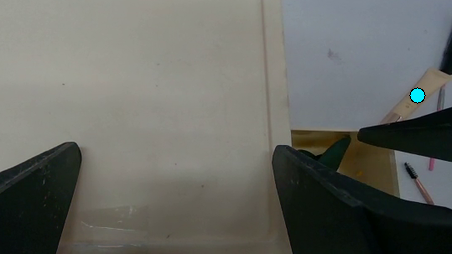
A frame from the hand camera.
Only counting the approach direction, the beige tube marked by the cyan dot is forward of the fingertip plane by 195 mm.
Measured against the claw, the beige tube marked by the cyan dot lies right.
